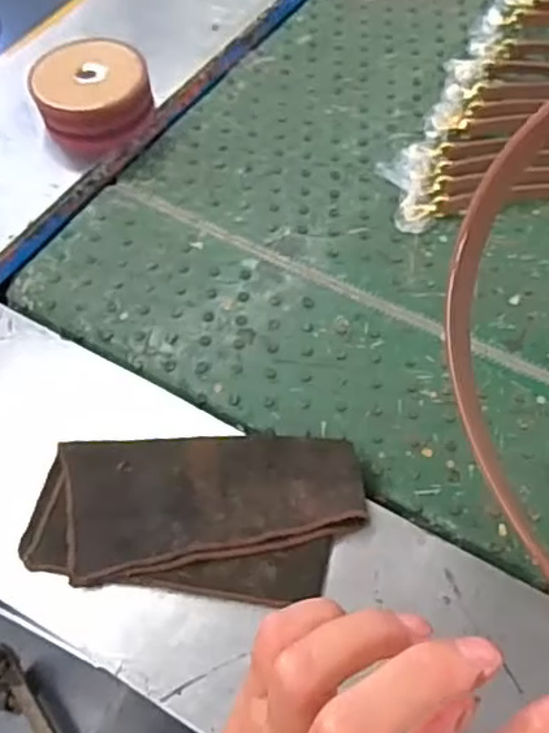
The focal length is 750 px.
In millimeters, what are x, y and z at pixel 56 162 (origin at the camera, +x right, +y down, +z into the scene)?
(-234, -220, 875)

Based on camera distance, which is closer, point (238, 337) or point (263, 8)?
point (238, 337)

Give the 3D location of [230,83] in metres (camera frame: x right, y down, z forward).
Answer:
(-0.048, -0.332, 0.936)

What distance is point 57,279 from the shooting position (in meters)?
0.79

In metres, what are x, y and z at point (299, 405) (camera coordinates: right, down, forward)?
(0.024, 0.036, 0.671)

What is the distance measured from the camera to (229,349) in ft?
2.34

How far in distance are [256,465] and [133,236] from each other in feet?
1.04

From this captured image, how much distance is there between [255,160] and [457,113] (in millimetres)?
231

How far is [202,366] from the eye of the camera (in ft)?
2.33

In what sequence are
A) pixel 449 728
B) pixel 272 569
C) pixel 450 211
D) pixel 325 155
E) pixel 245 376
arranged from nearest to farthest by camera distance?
pixel 449 728, pixel 272 569, pixel 245 376, pixel 450 211, pixel 325 155

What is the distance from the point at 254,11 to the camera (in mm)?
977

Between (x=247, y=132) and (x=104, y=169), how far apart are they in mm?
166

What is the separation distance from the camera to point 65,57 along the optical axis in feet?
2.77

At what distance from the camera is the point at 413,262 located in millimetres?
755

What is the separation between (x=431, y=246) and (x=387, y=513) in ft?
1.01

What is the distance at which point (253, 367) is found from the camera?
69.8 cm

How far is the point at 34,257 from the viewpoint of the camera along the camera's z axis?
2.622 ft

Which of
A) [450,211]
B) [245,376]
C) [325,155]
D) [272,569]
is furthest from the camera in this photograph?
[325,155]

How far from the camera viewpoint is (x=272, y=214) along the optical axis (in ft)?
2.66

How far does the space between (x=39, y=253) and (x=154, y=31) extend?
343 millimetres

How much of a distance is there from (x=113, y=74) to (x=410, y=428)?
0.50m
